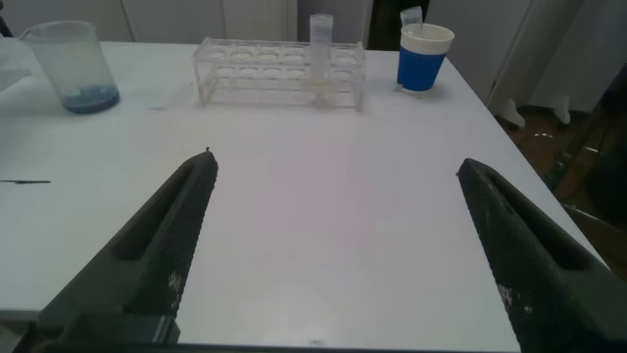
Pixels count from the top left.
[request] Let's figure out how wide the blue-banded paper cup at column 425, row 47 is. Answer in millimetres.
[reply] About 62 mm.
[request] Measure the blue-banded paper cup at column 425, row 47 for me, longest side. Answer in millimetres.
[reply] About 102 mm.
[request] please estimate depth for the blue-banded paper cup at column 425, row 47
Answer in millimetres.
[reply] About 457 mm.
